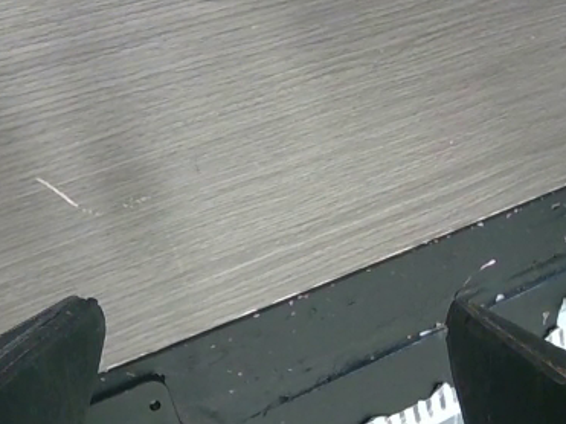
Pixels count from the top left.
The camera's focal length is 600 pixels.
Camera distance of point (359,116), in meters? 0.362 m
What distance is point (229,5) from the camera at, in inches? 12.8 in
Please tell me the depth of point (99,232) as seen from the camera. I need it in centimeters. 31.7 cm
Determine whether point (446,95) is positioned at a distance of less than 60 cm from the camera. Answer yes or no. Yes
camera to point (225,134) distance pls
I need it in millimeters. 335 mm
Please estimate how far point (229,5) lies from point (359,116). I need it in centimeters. 9.9 cm
